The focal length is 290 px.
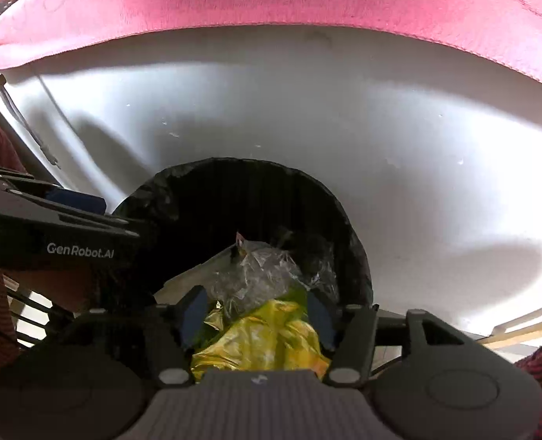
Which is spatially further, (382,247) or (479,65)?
(382,247)

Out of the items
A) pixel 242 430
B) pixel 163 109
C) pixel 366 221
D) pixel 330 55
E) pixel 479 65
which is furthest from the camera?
pixel 366 221

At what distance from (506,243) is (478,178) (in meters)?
0.118

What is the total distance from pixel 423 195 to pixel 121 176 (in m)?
0.510

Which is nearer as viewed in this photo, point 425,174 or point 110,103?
point 425,174

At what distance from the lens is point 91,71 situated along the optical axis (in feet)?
0.920

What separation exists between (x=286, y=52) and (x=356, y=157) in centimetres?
11.9

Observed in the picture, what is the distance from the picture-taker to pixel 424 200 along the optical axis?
0.273 metres

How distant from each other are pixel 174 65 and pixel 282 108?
0.378 ft

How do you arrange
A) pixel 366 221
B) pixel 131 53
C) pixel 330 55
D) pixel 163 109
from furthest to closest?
1. pixel 366 221
2. pixel 163 109
3. pixel 131 53
4. pixel 330 55

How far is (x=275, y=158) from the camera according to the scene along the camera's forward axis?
0.313 m

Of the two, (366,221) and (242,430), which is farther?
(366,221)

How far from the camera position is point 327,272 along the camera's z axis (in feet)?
1.024

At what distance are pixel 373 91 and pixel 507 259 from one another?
0.284m

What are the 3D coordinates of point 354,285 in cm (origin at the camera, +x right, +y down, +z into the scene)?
(7.6, 5.9, 25.1)

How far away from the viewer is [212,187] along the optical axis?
364 millimetres

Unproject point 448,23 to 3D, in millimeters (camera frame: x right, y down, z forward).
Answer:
(86, -93, 95)

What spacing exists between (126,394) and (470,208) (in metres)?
0.318

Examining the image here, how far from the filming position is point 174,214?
355mm

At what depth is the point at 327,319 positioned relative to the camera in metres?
0.097

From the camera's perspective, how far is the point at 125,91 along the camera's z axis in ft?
0.978

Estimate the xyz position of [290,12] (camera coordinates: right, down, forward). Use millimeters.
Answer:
(11, -109, 125)

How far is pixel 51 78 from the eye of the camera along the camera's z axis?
1.021 feet
